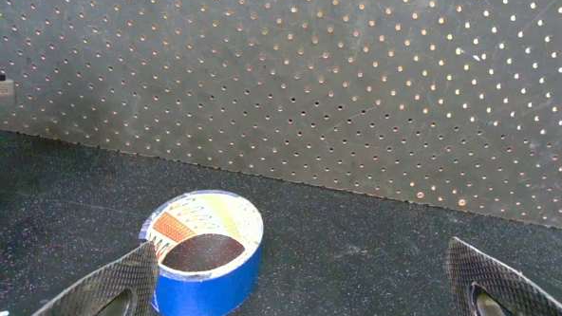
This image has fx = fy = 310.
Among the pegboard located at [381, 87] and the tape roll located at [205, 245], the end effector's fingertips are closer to the tape roll.
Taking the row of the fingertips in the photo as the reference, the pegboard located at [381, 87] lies above it.
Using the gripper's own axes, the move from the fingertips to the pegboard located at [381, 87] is 7.6 cm to the right, 2.3 cm down and 23.9 cm forward.
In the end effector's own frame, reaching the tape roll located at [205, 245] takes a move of 9.1 cm to the left, 13.9 cm down and 13.2 cm forward.
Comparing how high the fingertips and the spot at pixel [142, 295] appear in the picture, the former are higher.
